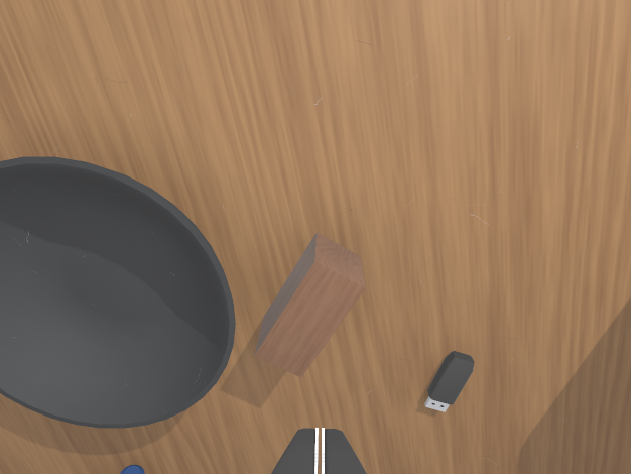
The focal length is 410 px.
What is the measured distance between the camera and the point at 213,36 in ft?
0.651

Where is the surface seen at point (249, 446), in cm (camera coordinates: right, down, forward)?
(-4.8, 15.2, 30.1)

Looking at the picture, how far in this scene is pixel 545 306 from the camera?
250 millimetres

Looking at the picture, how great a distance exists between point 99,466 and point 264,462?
12.6 centimetres

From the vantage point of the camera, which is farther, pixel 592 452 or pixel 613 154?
pixel 592 452

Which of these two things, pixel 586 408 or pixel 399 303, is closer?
pixel 399 303

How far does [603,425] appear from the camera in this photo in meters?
0.285

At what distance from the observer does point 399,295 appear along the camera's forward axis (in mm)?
250

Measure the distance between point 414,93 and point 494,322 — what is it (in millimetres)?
147

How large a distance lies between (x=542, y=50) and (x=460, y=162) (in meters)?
0.062

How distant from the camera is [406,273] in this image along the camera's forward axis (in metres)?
0.244

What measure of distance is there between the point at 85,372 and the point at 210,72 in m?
0.191

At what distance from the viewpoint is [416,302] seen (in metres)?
0.251

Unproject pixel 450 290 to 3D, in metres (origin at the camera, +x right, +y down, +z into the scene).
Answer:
(0.081, 0.032, 0.248)

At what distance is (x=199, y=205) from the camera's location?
0.758 feet

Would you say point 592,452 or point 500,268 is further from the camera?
point 592,452

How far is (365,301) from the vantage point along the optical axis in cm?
25.2
